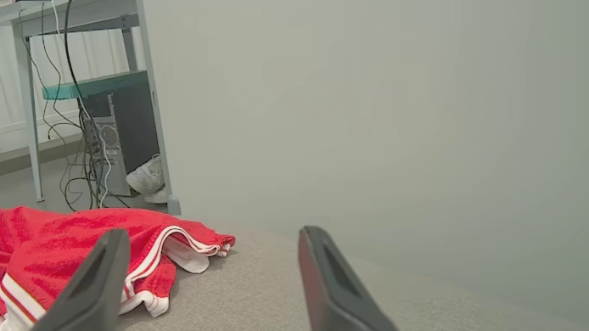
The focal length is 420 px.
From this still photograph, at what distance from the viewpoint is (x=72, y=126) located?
2600 mm

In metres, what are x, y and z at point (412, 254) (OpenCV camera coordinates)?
(0.184, 0.143, 0.710)

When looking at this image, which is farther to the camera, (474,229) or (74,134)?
(74,134)

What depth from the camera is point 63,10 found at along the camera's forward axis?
1.142 meters

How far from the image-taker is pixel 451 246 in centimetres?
67.4

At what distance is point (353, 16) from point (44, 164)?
2.328 meters

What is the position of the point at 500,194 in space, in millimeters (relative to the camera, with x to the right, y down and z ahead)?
(268, 41, 621)

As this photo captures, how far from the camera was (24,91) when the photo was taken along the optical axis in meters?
1.567

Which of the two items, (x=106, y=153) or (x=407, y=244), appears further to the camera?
(x=106, y=153)

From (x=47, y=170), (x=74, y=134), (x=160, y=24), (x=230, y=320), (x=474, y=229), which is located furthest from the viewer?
(x=74, y=134)

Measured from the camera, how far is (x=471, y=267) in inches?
26.17

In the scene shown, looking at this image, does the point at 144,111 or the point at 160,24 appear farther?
the point at 144,111

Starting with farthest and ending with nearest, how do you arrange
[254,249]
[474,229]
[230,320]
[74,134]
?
[74,134] → [474,229] → [254,249] → [230,320]

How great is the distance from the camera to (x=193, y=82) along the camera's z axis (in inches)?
34.84

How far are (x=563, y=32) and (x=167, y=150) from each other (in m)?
0.761

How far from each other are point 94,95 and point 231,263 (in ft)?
4.739

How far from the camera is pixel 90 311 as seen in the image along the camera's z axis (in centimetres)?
7.3

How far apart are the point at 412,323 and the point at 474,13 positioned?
16.38 inches

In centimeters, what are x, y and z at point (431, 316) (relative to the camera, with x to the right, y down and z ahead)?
(10.8, 12.2, 35.5)

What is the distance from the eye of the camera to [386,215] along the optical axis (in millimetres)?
719

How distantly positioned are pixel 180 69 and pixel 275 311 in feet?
2.236

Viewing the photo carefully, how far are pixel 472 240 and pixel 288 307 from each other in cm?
39.2

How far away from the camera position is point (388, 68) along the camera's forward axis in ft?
2.174
